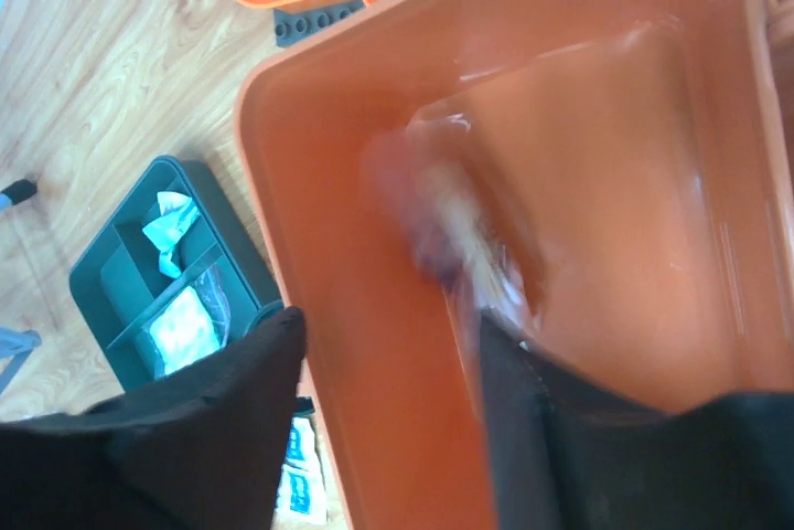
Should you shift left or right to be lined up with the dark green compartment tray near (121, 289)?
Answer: left
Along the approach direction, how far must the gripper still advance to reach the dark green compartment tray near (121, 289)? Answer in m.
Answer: 0.184 m
